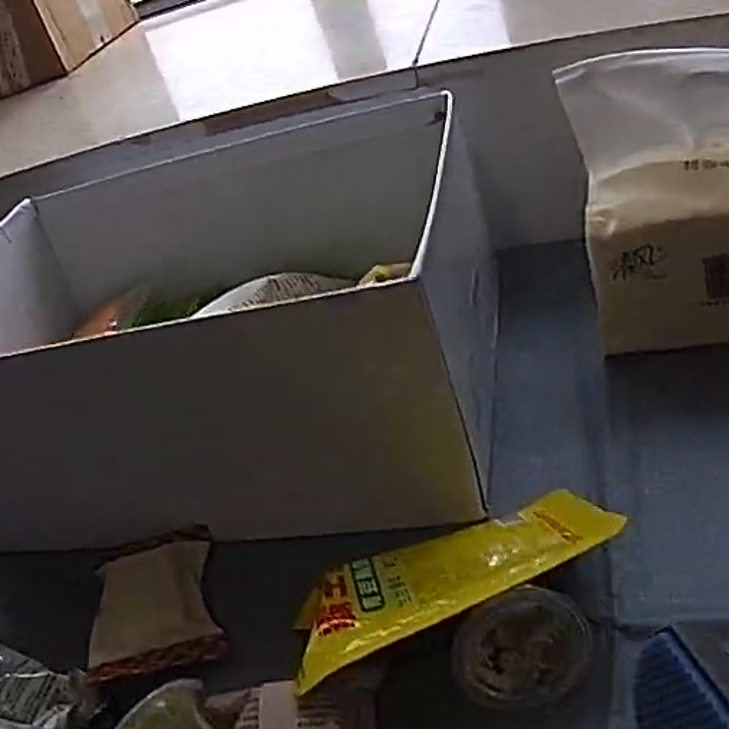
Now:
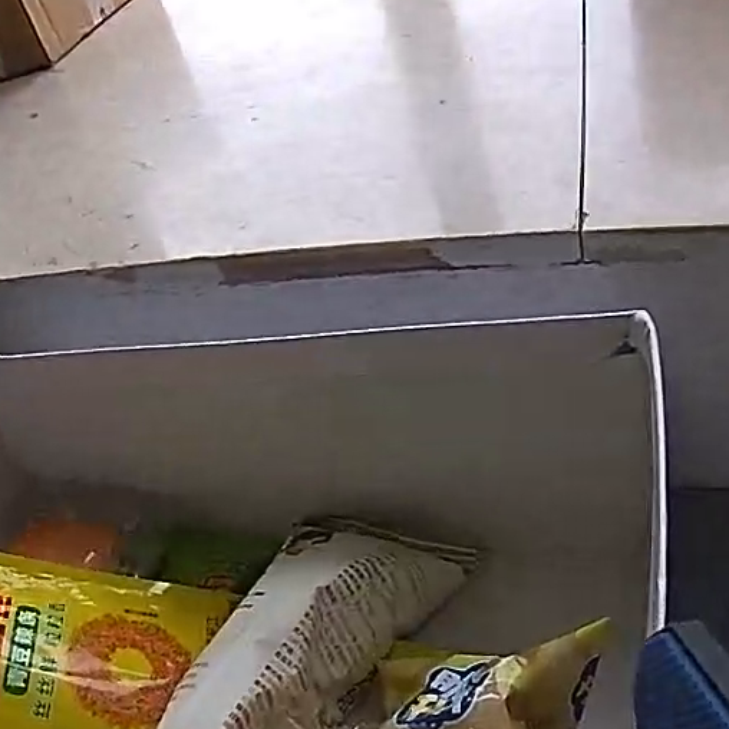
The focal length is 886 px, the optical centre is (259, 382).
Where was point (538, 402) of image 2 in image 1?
[396, 161]
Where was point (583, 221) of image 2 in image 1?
[416, 62]
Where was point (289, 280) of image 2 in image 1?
[245, 127]
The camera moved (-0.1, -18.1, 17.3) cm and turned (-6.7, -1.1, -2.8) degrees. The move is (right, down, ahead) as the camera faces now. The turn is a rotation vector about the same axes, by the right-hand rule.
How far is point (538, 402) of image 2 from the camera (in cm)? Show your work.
Same point in image 1: (396, 161)
Lens distortion: too large to triangulate
Estimated depth ≈ 28.8 cm
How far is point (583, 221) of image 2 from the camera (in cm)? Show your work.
Same point in image 1: (416, 62)
Lens distortion: too large to triangulate
Estimated depth ≈ 28.9 cm
